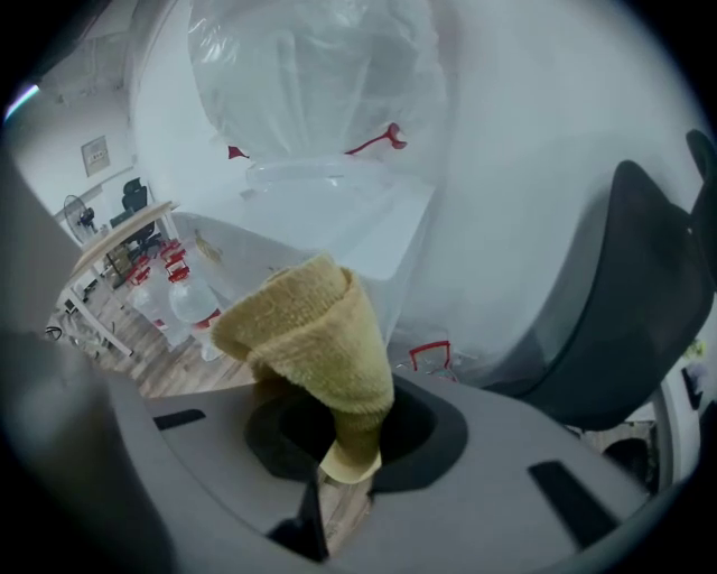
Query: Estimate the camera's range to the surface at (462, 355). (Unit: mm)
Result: roughly 426 mm
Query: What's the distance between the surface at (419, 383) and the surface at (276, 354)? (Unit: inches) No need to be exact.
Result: roughly 3 in
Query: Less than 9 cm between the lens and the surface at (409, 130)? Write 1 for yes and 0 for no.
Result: 0
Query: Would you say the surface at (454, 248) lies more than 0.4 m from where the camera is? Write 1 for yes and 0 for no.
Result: 0
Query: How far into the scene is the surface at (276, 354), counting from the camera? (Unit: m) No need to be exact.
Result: roughly 0.06 m
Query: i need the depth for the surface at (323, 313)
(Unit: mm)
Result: roughly 65 mm
